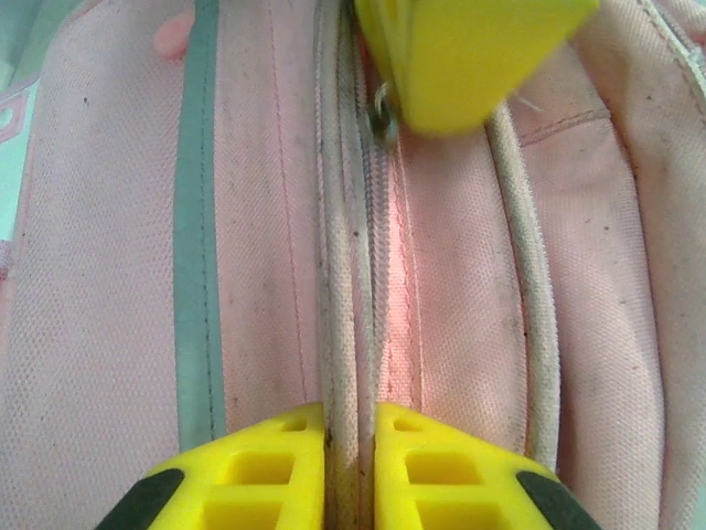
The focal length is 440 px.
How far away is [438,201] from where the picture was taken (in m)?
0.102

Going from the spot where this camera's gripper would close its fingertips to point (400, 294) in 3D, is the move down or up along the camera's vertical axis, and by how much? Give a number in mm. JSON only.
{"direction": "up", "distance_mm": 29}

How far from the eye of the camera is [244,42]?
0.126 metres

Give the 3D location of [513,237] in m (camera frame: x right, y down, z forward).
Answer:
(0.037, -0.007, 0.095)

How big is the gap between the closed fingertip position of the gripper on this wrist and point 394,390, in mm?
13

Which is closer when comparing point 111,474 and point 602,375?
point 602,375

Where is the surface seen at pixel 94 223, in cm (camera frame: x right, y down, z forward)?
(-8.2, -1.5, 14.0)

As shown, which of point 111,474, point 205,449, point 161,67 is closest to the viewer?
point 205,449

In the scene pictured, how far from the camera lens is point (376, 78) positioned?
10.0cm

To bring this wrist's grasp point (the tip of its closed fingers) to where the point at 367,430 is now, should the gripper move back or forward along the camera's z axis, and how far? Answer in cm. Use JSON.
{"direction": "back", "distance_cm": 2.0}

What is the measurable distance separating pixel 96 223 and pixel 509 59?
12.9 cm

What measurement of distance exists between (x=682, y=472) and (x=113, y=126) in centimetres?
18.2

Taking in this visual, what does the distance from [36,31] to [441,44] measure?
68.7 centimetres

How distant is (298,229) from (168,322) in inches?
1.81

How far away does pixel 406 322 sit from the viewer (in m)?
0.096

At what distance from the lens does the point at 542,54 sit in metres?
0.076

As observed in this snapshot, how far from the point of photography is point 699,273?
0.293 ft

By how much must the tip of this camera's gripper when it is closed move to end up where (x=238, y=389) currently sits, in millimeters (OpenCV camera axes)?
(-26, -6, 8)

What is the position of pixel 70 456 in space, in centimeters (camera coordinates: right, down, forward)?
(-7.6, 5.2, 11.9)

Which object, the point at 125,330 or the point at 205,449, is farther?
the point at 125,330

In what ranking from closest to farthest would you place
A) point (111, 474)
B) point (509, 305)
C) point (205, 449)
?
point (205, 449)
point (509, 305)
point (111, 474)

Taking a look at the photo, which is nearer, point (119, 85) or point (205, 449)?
point (205, 449)

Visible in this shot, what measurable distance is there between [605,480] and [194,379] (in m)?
0.091

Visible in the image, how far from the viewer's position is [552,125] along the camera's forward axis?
0.114 metres

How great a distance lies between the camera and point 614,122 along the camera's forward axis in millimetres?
109

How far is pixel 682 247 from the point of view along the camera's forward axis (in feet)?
0.304

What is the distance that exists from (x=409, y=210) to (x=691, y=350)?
0.065 m
